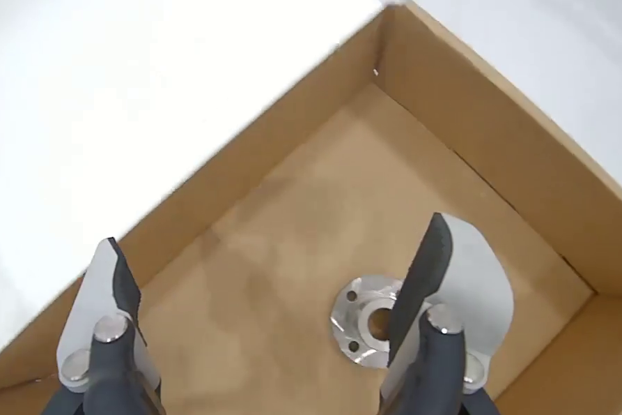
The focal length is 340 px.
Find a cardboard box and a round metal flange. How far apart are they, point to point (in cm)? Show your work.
Cardboard box: at (615, 375), depth ≈ 14.3 cm
Round metal flange: at (361, 306), depth ≈ 19.7 cm
Gap across the image ≈ 10.8 cm
Depth gap = 19.7 − 14.3 = 5.4 cm
Total distance = √(gap across the image² + depth gap²) = √(10.8² + 5.4²) = 12.1 cm
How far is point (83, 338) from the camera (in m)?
0.086
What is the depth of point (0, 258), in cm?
23.0
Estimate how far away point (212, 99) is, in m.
0.237
